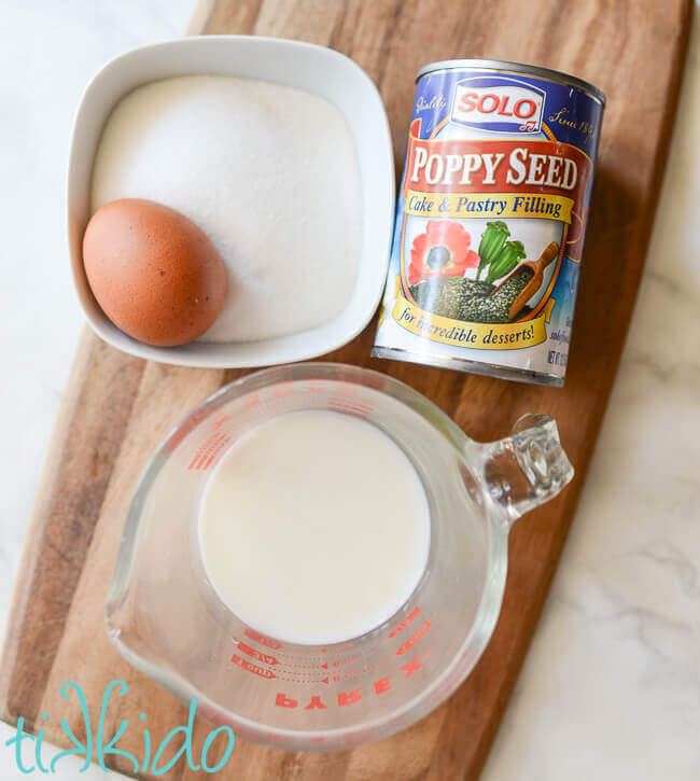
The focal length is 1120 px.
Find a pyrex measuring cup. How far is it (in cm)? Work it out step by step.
Location: (354, 667)
Endpoints: (122, 651), (568, 463)
Apparent span = sqrt((568 - 122)^2 + (651 - 463)^2) = 484 px
True span ≈ 15.8 cm
Distance from the camera = focal length * true span / apparent span = 1120 * 15.8 / 484 = 36.6 cm
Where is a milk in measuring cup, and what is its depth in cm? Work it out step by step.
Location: (313, 528)
Endpoints: (268, 633), (359, 420)
Apparent span = sqrt((359 - 268)^2 + (633 - 420)^2) = 232 px
True span ≈ 7.7 cm
Distance from the camera = focal length * true span / apparent span = 1120 * 7.7 / 232 = 37.2 cm
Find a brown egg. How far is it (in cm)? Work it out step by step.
Location: (153, 272)
Endpoints: (98, 210), (205, 330)
Apparent span = sqrt((205 - 98)^2 + (330 - 210)^2) = 161 px
True span ≈ 5.4 cm
Distance from the camera = focal length * true span / apparent span = 1120 * 5.4 / 161 = 37.6 cm
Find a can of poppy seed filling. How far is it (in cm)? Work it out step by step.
Location: (491, 221)
Endpoints: (469, 370), (514, 63)
Apparent span = sqrt((514 - 469)^2 + (370 - 63)^2) = 310 px
True span ≈ 10.2 cm
Distance from the camera = focal length * true span / apparent span = 1120 * 10.2 / 310 = 36.9 cm
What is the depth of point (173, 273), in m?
0.379
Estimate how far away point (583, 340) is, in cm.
41.1
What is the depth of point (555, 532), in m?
0.410
